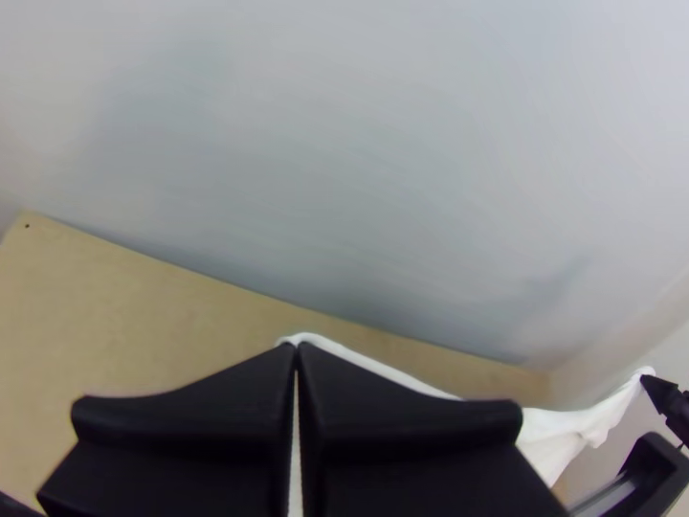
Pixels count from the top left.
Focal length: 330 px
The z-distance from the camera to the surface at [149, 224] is 37.5 centimetres.
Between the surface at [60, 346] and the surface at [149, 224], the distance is 19.6 centimetres.
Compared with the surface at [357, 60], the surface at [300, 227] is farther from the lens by 14.5 centimetres.
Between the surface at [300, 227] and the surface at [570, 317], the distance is 67.9 centimetres.
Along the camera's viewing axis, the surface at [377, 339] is 51.7 centimetres out.
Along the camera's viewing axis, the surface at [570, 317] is 65.4 centimetres out.
